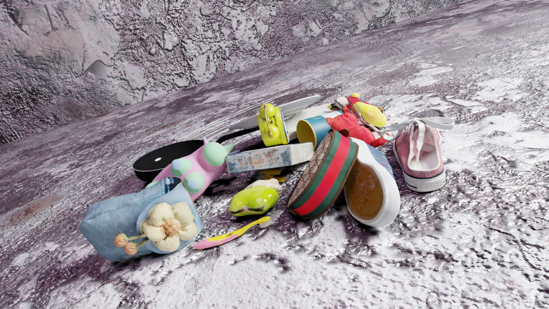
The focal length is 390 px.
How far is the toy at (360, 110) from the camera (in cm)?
95.5
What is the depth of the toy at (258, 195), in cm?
73.0
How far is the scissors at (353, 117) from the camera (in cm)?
85.4
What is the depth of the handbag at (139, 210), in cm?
66.4
